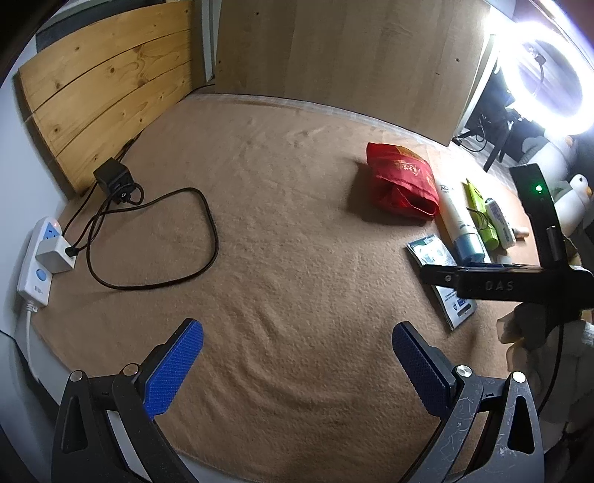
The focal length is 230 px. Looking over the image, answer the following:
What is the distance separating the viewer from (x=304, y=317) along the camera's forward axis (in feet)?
0.63

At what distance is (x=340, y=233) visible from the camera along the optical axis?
9.42 inches

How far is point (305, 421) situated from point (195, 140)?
39.6 cm

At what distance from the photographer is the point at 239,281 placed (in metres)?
0.20

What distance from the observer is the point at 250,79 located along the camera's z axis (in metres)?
0.39

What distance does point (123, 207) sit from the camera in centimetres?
23.5

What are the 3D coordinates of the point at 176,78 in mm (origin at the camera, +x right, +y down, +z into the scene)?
(-279, -399, 355)

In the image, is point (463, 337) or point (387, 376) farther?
point (463, 337)

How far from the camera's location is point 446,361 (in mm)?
68

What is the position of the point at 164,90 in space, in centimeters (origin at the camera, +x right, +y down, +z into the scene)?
(-29.1, -35.0, 34.0)

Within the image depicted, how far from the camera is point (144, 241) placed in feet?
0.70

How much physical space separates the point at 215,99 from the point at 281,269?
1.424 feet

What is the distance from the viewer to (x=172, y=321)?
17.6 cm

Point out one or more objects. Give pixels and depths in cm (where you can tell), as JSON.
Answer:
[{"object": "pine board", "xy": [108, 89]}, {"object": "small black box", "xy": [113, 178], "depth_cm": 20.8}, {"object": "black cable", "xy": [212, 237]}, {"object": "tan blanket", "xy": [282, 260], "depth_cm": 21.8}, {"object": "white adapter", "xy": [55, 253]}, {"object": "ring light", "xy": [550, 70]}]

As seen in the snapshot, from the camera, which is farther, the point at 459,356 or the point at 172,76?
the point at 172,76

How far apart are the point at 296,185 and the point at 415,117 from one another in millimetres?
338

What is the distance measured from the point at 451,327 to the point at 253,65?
571mm
